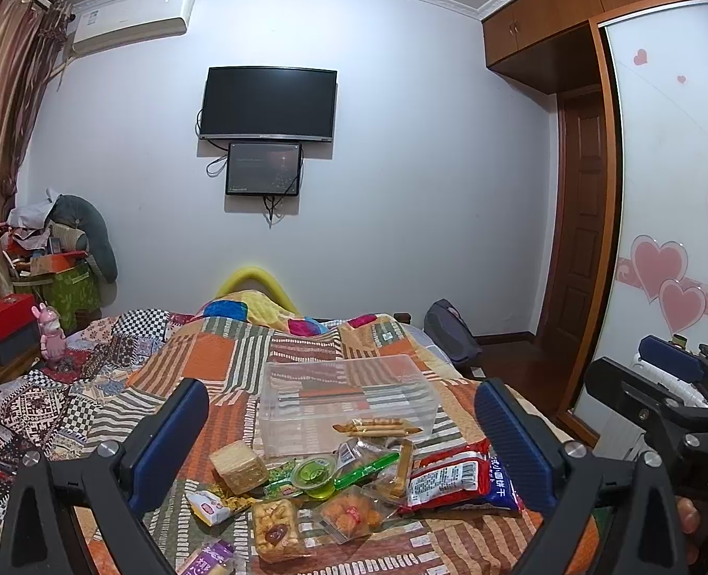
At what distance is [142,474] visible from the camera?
2.42 inches

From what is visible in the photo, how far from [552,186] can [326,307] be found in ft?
6.330

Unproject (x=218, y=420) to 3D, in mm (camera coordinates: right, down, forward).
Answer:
(-220, 218, 460)

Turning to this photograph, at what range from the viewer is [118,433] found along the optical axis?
1.328 ft

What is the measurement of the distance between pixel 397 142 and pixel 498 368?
5.110 feet

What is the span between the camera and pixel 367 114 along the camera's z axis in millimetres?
1674

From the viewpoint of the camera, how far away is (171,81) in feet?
4.422

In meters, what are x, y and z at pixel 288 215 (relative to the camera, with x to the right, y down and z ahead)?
(-0.361, -0.398, 1.723)

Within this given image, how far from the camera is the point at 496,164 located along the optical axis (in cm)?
193.5

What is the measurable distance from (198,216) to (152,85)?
35.10 inches

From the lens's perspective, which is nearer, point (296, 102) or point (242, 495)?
point (242, 495)

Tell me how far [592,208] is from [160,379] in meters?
2.442

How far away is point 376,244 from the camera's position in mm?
1884

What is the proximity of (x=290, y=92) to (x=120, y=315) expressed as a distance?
54.77 inches

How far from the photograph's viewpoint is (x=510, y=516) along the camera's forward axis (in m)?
0.270

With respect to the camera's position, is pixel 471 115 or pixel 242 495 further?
pixel 471 115

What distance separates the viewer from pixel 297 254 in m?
1.792

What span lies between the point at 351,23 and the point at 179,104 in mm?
1143

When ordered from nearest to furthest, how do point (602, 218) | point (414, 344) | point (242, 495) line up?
point (242, 495)
point (414, 344)
point (602, 218)

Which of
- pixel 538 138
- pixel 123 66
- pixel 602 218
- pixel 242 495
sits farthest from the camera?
pixel 538 138

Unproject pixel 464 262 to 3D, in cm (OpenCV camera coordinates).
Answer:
(73.8, -16.6, 205.4)

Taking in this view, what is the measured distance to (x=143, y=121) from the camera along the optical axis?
1.369 m
